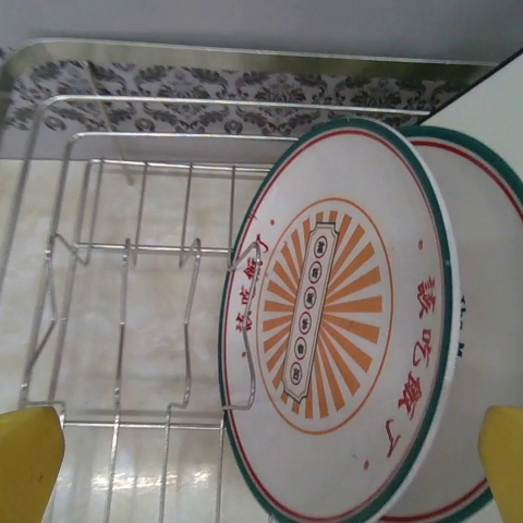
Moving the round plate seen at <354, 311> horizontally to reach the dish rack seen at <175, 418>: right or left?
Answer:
left
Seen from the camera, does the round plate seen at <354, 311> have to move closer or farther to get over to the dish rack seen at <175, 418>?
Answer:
farther
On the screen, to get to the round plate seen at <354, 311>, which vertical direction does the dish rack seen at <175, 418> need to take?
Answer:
up
